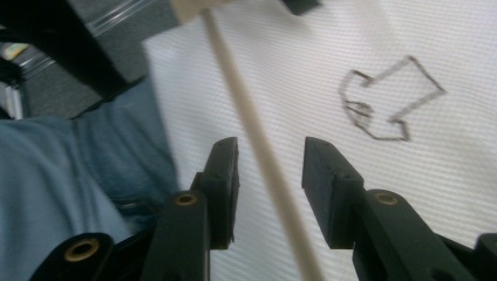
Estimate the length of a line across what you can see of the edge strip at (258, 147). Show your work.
Real span ~ 1.4 cm
Opposite edges: (252, 150), (270, 143)
Apparent span = sqrt((270 - 252)**2 + (150 - 143)**2) = 19 px
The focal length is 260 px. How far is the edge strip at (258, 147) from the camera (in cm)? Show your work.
Distance = focal length * real span / apparent span = 260 * 1.4 / 19 = 19.2 cm
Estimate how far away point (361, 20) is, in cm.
19.9
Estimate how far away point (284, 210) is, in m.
0.182
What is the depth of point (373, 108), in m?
0.183
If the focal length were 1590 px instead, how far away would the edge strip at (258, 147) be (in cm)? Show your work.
Distance = focal length * real span / apparent span = 1590 * 1.4 / 19 = 117.2 cm
